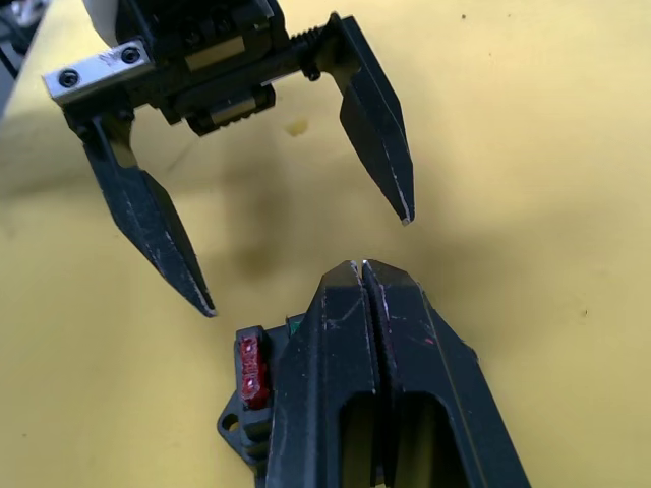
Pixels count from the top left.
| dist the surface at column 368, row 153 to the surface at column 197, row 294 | 7.8 centimetres |
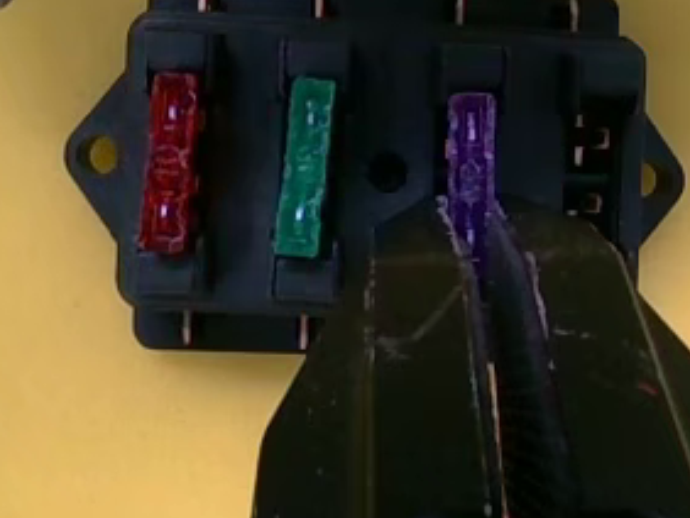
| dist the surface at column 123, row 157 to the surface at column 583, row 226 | 6.7 centimetres |
